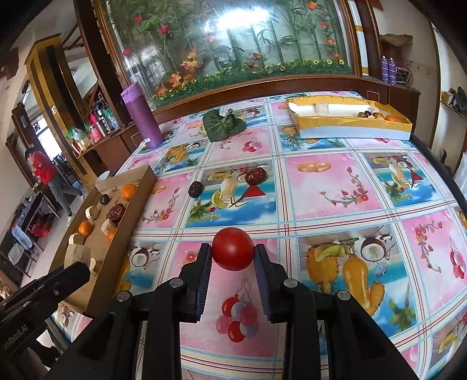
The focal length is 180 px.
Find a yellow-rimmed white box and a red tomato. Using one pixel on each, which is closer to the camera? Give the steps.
Yellow-rimmed white box: pixel (341, 122), depth ~ 26.1 cm
Red tomato: pixel (232, 248), depth ~ 11.1 cm
Depths: 11.1 < 26.1
Closer: red tomato
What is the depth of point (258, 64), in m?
1.00
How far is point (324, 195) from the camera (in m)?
0.21
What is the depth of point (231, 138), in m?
0.40
